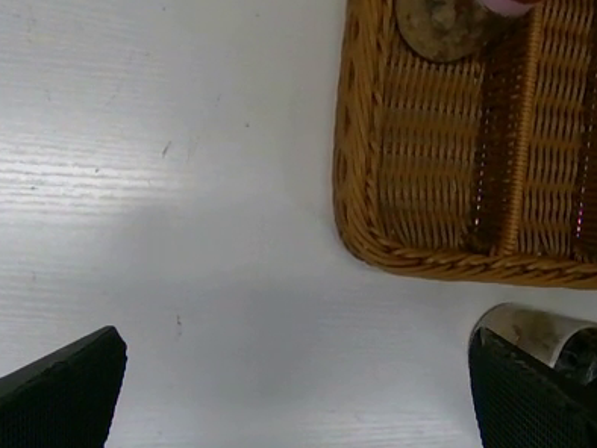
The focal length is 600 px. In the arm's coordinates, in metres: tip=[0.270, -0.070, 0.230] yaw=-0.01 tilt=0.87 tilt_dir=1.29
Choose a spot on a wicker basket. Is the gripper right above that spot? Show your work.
Wicker basket: at (587, 156)
Where the gripper would land: (195, 277)
Offset right in the image: about 0.268 m
Offset up in the image: about 0.084 m
Image right, in the arm's axes = (cos(yaw), sin(yaw)) = (cos(-0.01), sin(-0.01)) = (1.000, -0.010)
Image up, in the arm's axes = (-sin(yaw), cos(yaw)) = (0.010, 1.000)
Move = offset right * image right + offset up * image up = 0.268 * (1.000, -0.010) + 0.084 * (0.010, 1.000) = (0.269, 0.081) m
Target = tip + move = (0.270, -0.070) + (0.269, 0.081) = (0.539, 0.011) m
Length of the move = sqrt(0.269^2 + 0.081^2) = 0.281 m
Lined up (within 0.02 m)? 0.281 >= 0.02, so no
